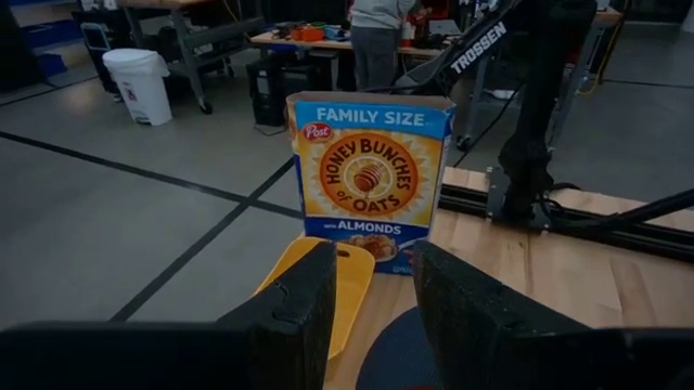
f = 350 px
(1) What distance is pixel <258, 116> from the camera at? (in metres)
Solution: About 3.247 metres
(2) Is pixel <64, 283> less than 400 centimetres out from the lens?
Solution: Yes
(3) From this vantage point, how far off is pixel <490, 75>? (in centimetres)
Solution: About 265.2 centimetres
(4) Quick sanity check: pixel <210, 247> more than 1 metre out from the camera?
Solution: Yes
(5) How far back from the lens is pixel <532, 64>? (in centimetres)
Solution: About 58.2 centimetres
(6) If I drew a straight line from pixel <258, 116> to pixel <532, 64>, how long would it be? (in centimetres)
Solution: About 295.0 centimetres
